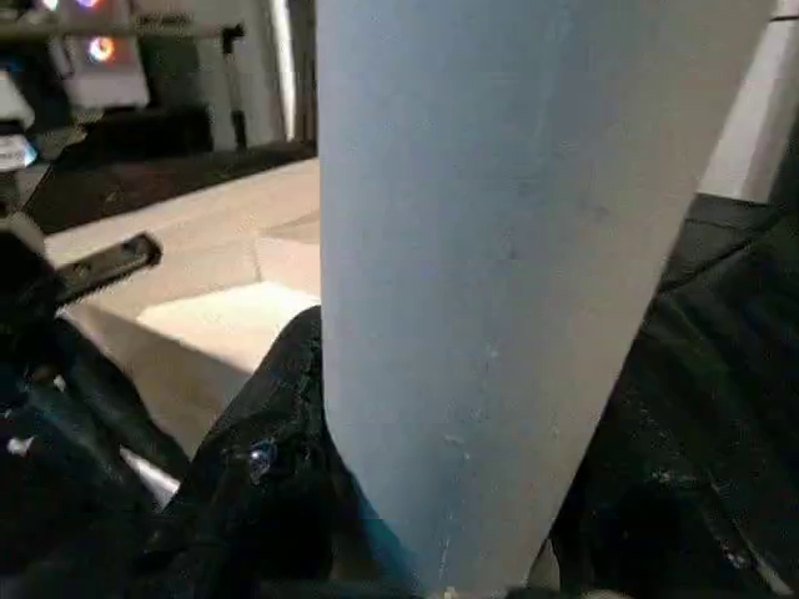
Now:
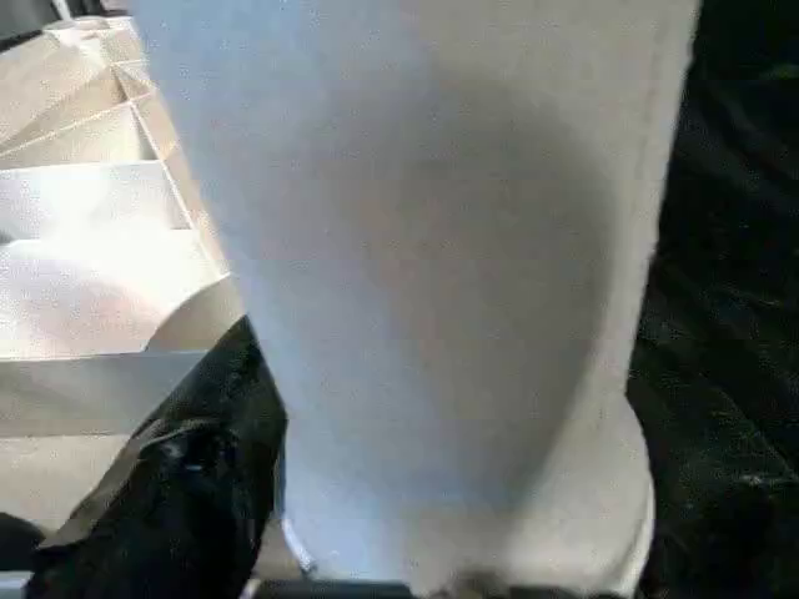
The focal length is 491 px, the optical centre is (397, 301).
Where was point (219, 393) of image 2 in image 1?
on the gripper
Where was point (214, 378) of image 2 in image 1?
on the gripper
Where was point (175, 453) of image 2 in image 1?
on the gripper
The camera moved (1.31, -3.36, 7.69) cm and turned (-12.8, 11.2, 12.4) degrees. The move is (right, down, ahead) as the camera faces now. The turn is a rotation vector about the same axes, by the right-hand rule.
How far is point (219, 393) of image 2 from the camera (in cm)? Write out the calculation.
Same point in image 1: it moves with the camera, so can't triangulate
Depth ≈ 6.8 cm
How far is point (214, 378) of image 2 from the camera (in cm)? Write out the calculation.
Same point in image 1: it moves with the camera, so can't triangulate
Depth ≈ 7.0 cm
